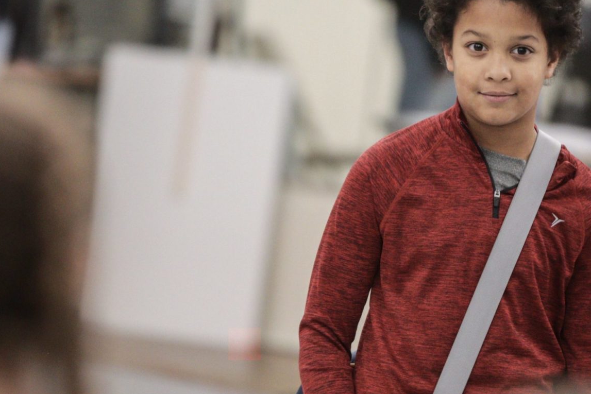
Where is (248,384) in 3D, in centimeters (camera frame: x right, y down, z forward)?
(-18, 73, 931)

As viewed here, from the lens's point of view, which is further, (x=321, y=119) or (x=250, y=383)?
(x=321, y=119)

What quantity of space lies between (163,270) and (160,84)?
2.67ft

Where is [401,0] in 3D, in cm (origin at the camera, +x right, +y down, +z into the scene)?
(48, -89, 1078)

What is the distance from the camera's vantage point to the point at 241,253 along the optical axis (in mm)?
10273

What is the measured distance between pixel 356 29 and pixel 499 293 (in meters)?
8.40

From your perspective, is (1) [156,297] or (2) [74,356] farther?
(1) [156,297]

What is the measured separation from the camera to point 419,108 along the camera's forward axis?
35.3ft

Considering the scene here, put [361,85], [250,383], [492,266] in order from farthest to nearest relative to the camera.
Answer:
[361,85], [250,383], [492,266]

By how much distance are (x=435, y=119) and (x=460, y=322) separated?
1.06 ft

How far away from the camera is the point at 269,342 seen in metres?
10.5

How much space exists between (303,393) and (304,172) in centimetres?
806

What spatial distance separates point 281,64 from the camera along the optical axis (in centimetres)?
1118

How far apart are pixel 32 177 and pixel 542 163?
1.19 m

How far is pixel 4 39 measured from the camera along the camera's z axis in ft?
34.6

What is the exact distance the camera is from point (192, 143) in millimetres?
10298

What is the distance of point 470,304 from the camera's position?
2.76 meters

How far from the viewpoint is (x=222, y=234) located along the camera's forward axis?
10287 millimetres

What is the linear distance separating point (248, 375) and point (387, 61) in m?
2.12

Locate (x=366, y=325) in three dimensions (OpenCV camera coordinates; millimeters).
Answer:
(87, 158, 2938)

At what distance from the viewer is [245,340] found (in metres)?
10.2

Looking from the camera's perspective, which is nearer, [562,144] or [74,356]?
[74,356]

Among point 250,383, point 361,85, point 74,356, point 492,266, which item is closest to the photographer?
point 74,356
